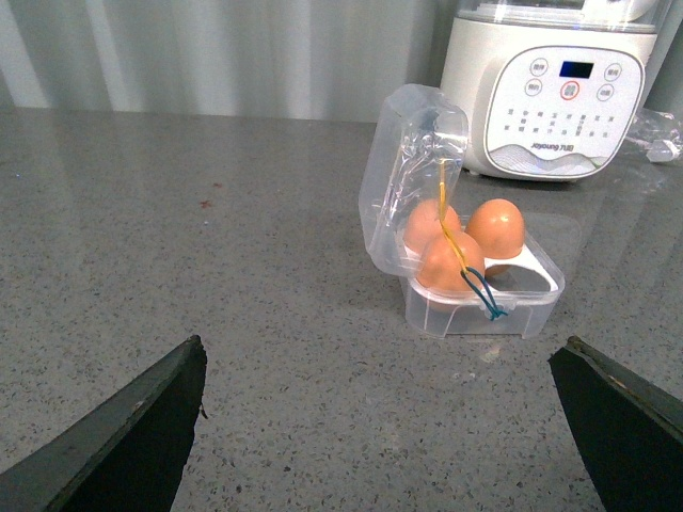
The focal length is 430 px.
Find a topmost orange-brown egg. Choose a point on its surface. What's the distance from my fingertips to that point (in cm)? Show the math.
Where the fingertips would meet: at (378, 352), depth ≈ 10.2 cm
Topmost orange-brown egg: at (496, 223), depth ≈ 28.8 cm
Ahead = object depth - fingertip depth = 28.8 - 10.2 = 18.6 cm
Right of the fingertips ≈ 9.6 cm
Down from the fingertips ≈ -4.8 cm
Distance = √(ahead² + right² + down²) = √(18.6² + 9.6² + (-4.8)²) = 21.5 cm
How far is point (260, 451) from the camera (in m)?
0.195
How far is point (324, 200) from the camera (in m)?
0.440
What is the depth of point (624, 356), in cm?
26.1
